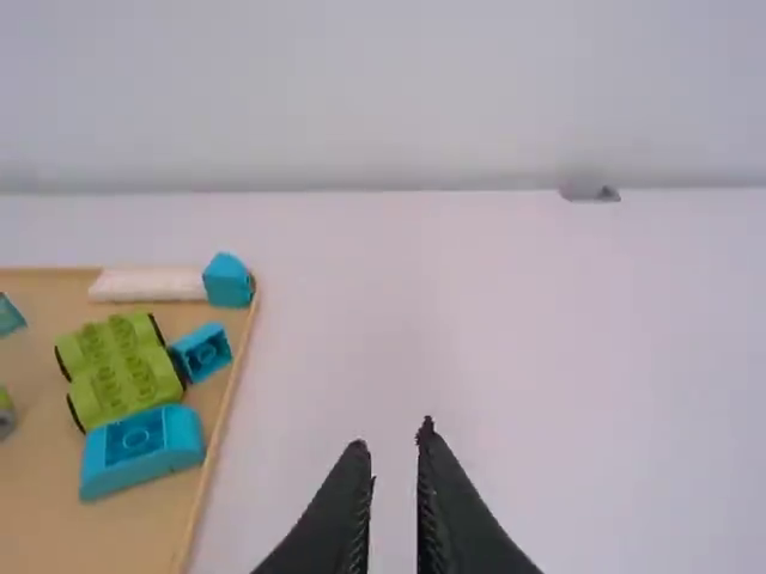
1. If I push the blue block at (147, 445) from its right side, will it move toward the centre or away from the centre of the photo?
away from the centre
2. Is a rightward sweep from the image centre the one that risks meeting the wooden tray at (137, 531)?
no
